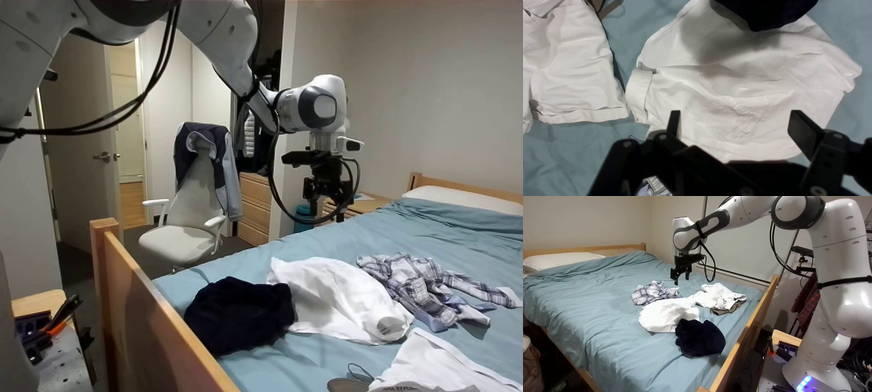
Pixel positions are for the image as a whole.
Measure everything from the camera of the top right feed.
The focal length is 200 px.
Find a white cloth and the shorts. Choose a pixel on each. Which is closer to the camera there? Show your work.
White cloth: at (741, 81), depth ≈ 34.8 cm
Shorts: at (574, 62), depth ≈ 42.0 cm
Compare the depths: 34.8 < 42.0
Answer: white cloth
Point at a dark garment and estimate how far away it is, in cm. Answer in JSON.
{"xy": [768, 12], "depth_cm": 32.9}
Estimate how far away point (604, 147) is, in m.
0.53
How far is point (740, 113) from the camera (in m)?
0.37
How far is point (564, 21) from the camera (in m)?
0.37
